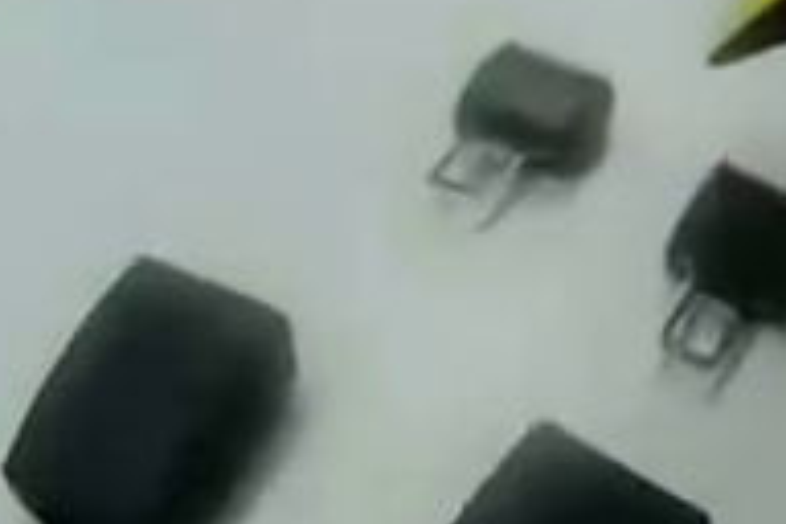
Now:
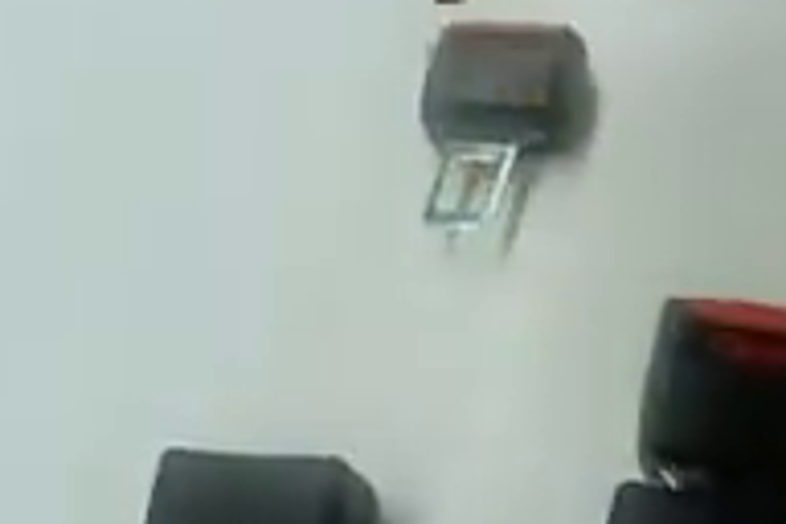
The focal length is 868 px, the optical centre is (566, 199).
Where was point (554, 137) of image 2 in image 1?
[560, 159]
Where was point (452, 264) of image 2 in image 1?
[438, 219]
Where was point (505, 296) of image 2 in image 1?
[474, 259]
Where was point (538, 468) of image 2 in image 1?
[447, 395]
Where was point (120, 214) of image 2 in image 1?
[177, 82]
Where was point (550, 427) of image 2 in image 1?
[470, 368]
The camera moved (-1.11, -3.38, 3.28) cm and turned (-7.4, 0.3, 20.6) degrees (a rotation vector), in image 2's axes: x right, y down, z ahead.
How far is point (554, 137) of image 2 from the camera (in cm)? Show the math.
In image 1: (560, 159)
Lens distortion: small
Without the rotation = (560, 159) rotated by (7.4, -0.3, -20.6) degrees = (521, 53)
Shift in y = 53 − 137 = -84 px
Pixels from centre = 53 − 199 = -146 px
Depth = (focal length × move down − pixels from centre × move ahead) ÷ shift = (868 × (-3.38) − (-146) × 3.28) ÷ (-84) = (-2933.84 − (-478.88)) ÷ (-84) = -2454.96 ÷ (-84) = 29.2 cm
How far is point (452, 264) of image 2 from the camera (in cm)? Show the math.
In image 1: (438, 219)
Lens distortion: small
Without the rotation = (438, 219) rotated by (7.4, -0.3, -20.6) degrees = (428, 154)
Shift in y = 154 − 264 = -110 px
Pixels from centre = 154 − 199 = -45 px
Depth = (focal length × move down − pixels from centre × move ahead) ÷ shift = (868 × (-3.38) − (-45) × 3.28) ÷ (-110) = (-2933.84 − (-147.6)) ÷ (-110) = -2786.24 ÷ (-110) = 25.3 cm
